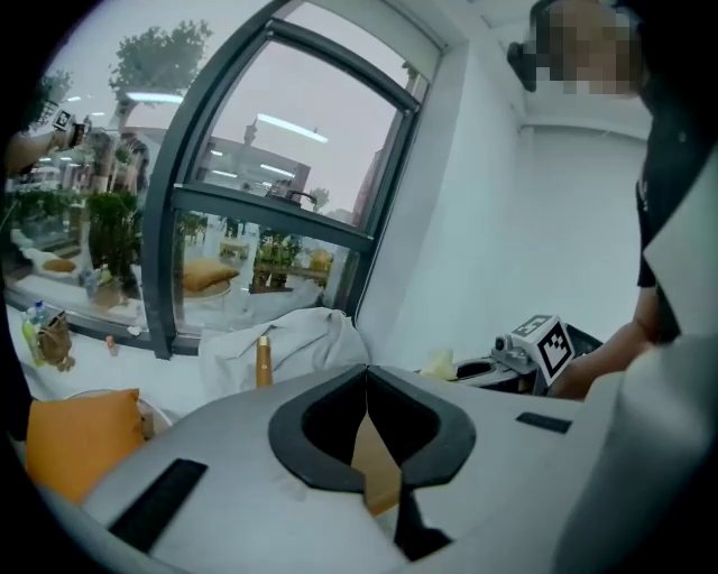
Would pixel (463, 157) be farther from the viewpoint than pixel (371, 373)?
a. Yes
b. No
a. Yes
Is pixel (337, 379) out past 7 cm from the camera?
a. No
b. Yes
b. Yes
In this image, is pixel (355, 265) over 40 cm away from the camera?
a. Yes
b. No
a. Yes
